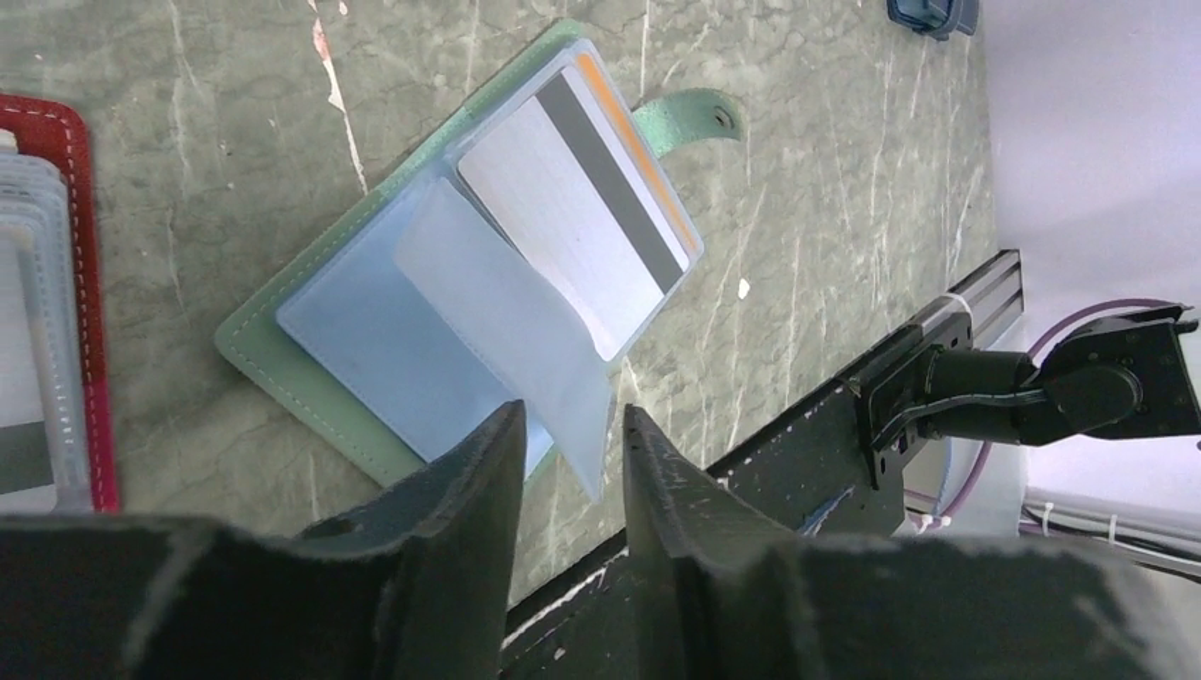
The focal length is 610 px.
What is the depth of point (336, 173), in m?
0.167
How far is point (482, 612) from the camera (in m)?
0.089
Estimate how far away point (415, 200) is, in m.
0.173
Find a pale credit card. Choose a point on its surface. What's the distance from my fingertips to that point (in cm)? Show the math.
Where the fingertips would meet: at (573, 415), depth ≈ 14.9 cm
Pale credit card: at (561, 170), depth ≈ 19.7 cm
Ahead = object depth - fingertip depth = 19.7 - 14.9 = 4.8 cm
Right of the fingertips ≈ -0.6 cm
Down from the fingertips ≈ -7.3 cm
Total distance = sqrt(ahead^2 + right^2 + down^2) = sqrt(4.8^2 + (-0.6)^2 + (-7.3)^2) = 8.8 cm
